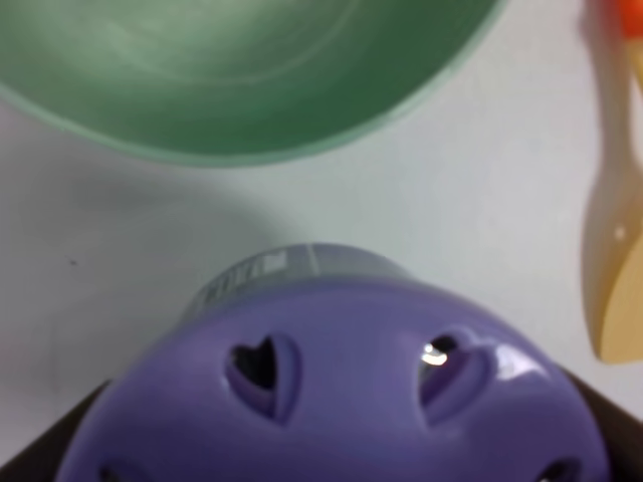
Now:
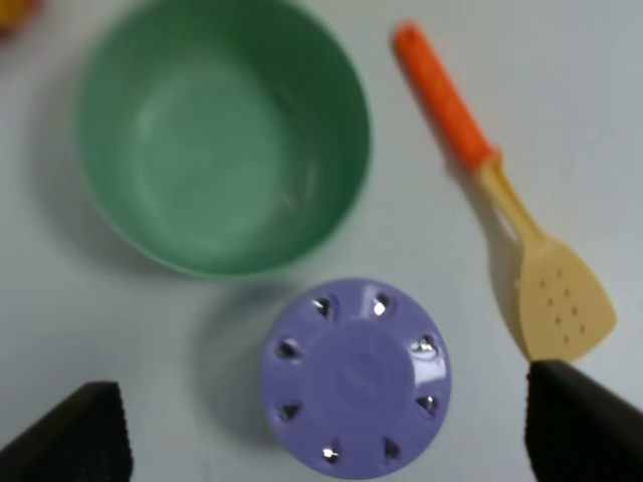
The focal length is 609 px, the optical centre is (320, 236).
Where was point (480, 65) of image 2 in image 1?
out of view
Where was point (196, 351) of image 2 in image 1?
[76, 272]
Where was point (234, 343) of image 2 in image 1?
[154, 270]
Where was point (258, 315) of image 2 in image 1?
[209, 227]
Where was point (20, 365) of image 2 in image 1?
out of view
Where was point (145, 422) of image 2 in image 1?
out of view
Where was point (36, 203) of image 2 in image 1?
out of view
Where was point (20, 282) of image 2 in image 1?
out of view
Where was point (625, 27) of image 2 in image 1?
out of view
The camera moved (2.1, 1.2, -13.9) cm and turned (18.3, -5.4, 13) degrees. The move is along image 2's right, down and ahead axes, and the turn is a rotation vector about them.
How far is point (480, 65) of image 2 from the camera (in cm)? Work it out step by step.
In image 1: out of view, so can't triangulate
Estimated depth: about 30.7 cm
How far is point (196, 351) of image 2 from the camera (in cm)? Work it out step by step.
In image 1: (76, 272)
Lens distortion: small
Without the rotation = (76, 272) rotated by (-18.3, 5.4, -13) degrees = (160, 524)
Disparity in y = 524 - 351 = 173 px
Pixels from centre = 524 - 236 = 288 px
Depth = (focal length * move down - pixels from centre * move ahead) / disparity = (609 * 1.2 - 288 * (-13.9)) / 173 = (730.8 - (-4003.2)) / 173 = 4734 / 173 = 27.4 cm
